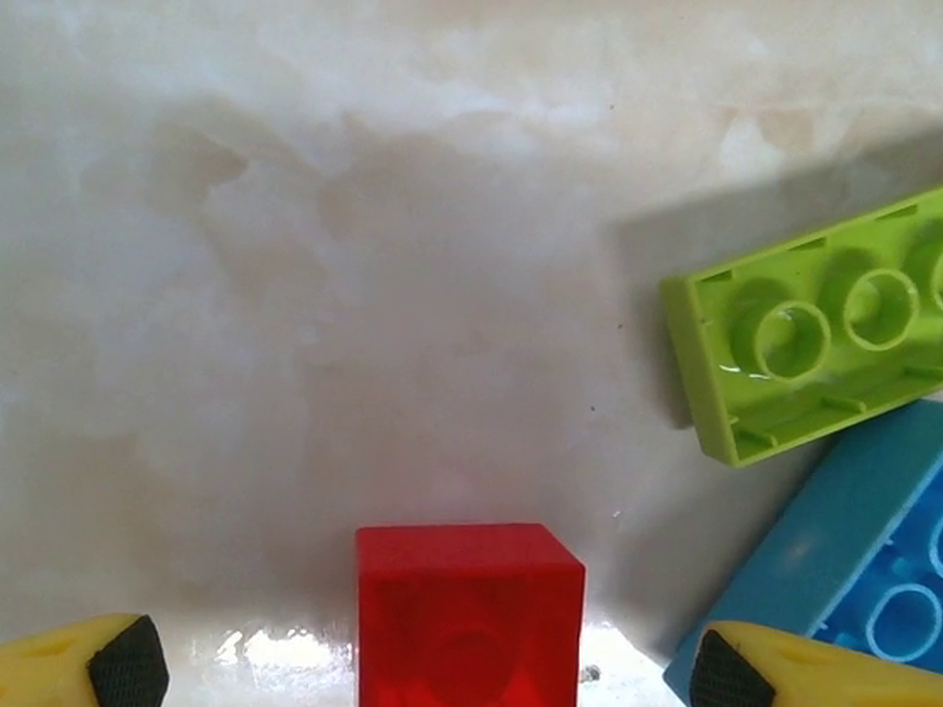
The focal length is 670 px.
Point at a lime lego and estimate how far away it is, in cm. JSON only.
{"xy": [827, 320], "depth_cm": 10.8}
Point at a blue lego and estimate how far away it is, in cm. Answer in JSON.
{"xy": [878, 564], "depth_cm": 10.3}
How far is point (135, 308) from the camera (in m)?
0.10
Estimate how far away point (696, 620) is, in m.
0.12
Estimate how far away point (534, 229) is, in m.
0.11
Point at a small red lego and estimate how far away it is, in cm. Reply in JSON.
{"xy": [468, 670], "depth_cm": 9.6}
